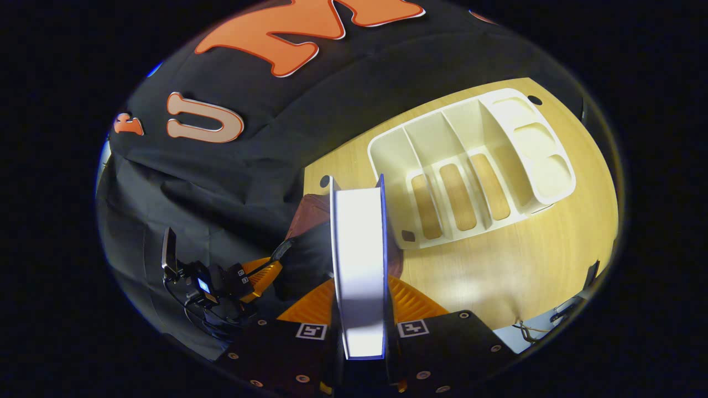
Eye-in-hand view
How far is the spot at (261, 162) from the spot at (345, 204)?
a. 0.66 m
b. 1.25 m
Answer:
a
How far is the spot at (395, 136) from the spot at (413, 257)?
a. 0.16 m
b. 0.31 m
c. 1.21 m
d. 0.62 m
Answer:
b
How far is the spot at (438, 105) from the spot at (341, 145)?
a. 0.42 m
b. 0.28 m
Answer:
a
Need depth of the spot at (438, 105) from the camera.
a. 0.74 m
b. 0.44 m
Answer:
b
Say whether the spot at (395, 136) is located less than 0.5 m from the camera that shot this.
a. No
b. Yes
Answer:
b
